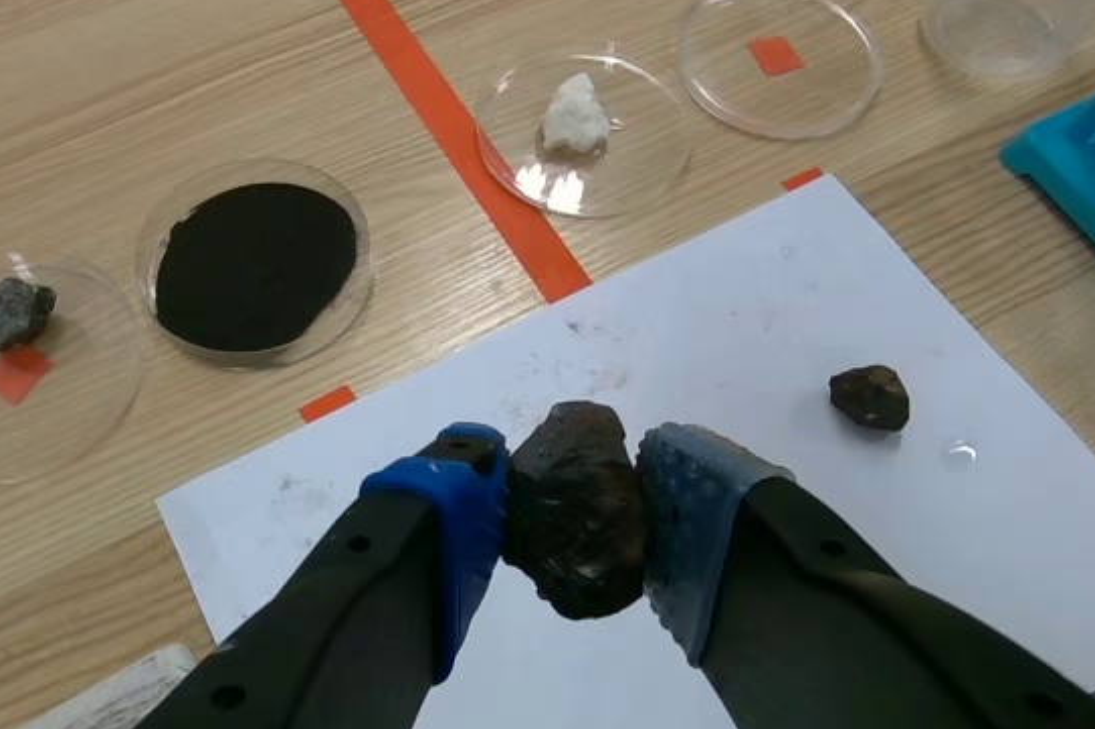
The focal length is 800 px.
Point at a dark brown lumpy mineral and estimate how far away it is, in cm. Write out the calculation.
Pixel: (578, 538)
Endpoints: (506, 509), (643, 509)
Apparent span = 643 − 506 = 137 px
Physical span ≈ 2.3 cm
Depth = focal length × physical span / apparent span = 800 × 2.3 / 137 = 13.4 cm
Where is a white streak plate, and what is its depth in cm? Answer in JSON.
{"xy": [83, 725], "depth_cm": 22.6}
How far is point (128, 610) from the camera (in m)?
0.250
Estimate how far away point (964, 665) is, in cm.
7.7
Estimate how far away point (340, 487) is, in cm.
26.7
